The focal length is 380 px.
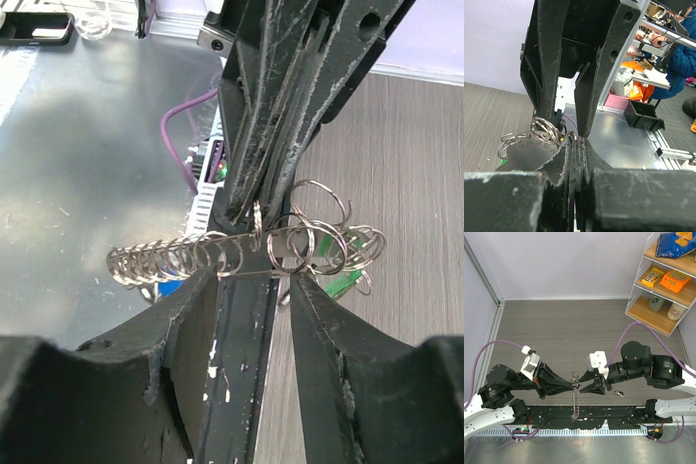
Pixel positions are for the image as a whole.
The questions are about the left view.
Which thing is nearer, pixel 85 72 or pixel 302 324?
pixel 302 324

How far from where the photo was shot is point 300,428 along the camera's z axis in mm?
438

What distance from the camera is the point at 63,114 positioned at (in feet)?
2.081

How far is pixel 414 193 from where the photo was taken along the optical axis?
0.555m

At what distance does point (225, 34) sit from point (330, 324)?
147mm

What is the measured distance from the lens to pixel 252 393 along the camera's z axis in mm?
456

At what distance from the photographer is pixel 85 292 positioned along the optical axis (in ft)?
1.679

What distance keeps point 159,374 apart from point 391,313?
481 mm

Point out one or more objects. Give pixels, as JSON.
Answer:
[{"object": "green-headed key", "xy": [339, 280]}, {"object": "blue tag", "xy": [168, 286]}]

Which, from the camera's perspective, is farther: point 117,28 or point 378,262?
point 117,28

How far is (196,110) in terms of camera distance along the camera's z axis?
62.9cm

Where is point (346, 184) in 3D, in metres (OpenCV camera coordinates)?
(0.175, -0.073, 0.567)

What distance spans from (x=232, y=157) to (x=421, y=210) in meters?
0.479

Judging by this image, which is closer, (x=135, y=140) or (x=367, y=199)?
(x=367, y=199)

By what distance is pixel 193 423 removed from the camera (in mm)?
103

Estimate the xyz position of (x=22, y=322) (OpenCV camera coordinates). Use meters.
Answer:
(-0.267, 0.116, 0.500)

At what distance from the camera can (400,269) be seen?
51.0 cm

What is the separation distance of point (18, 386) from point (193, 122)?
24.28 inches
